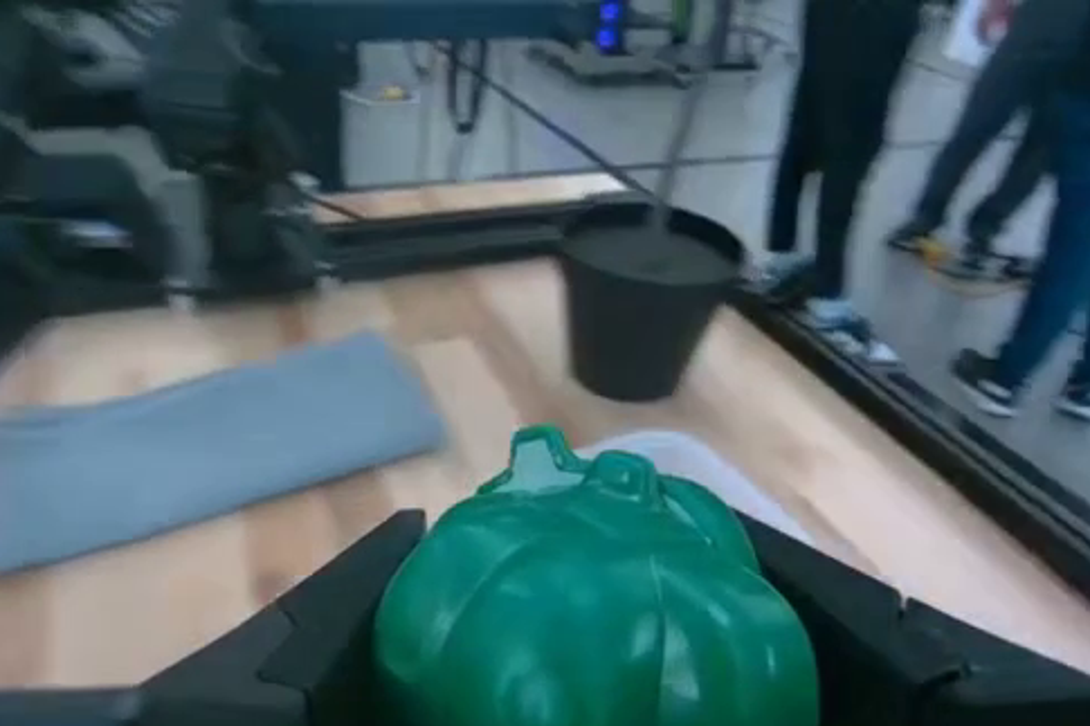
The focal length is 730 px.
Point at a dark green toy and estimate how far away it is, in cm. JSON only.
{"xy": [598, 670], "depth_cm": 6.2}
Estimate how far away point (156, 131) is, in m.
0.480
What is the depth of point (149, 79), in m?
0.463
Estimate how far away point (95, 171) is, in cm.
25.6
